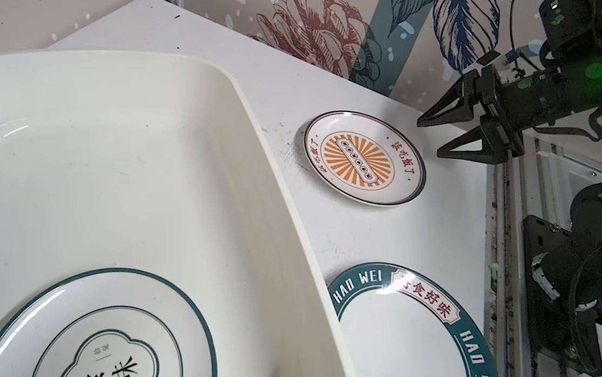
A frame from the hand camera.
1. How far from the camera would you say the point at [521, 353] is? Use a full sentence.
The range from the camera to the point at [521, 353] is 42.5 centimetres.
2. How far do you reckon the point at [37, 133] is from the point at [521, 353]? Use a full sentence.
A straight line from the point at [37, 133] to the point at [521, 353] would be 60.3 centimetres long.
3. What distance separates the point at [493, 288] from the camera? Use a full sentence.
In this image, the depth of the point at [493, 288] is roughly 47.6 centimetres.
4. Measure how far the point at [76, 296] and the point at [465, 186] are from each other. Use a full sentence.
The 3D distance between the point at [76, 296] and the point at [465, 186] comes to 53.0 centimetres.
